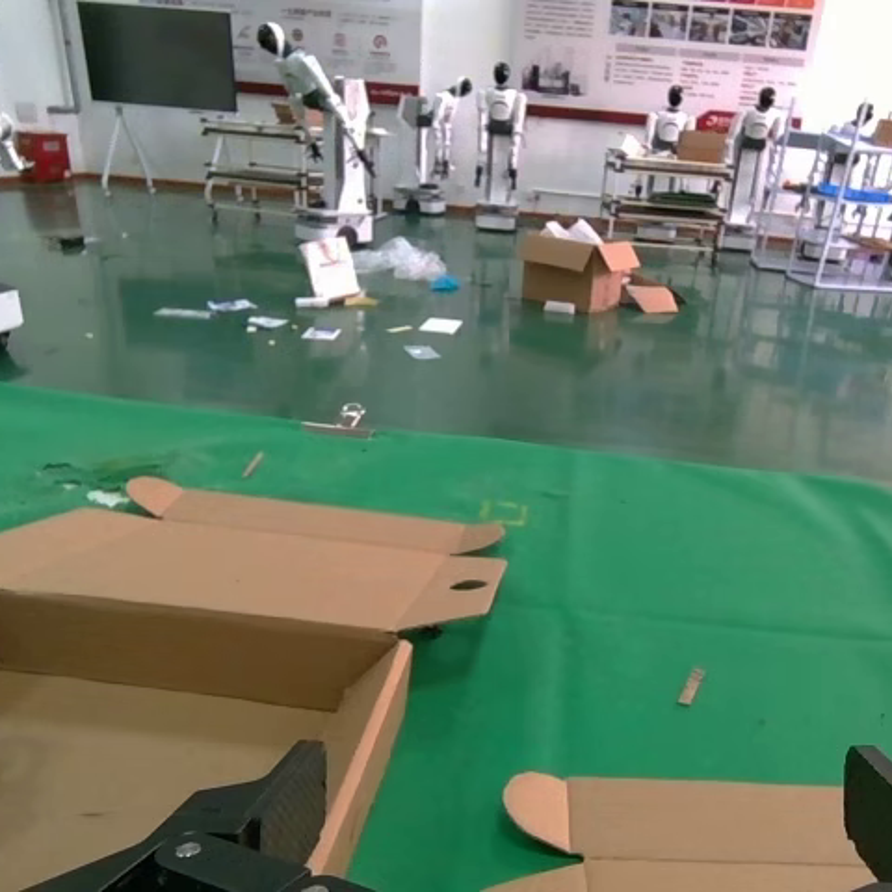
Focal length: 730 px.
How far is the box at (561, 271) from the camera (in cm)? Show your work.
Actual size ≈ 55.5 cm
Opposite edges: (524, 268), (621, 278)
Size in pixels = √((621 − 524)² + (278 − 268)²) = 98 px
Depth = focal length × actual size ÷ size in pixels = 730 × 55.5 ÷ 98 = 413.4 cm
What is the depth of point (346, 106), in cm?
501.4
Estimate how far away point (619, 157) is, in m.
5.869
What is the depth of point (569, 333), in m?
3.952
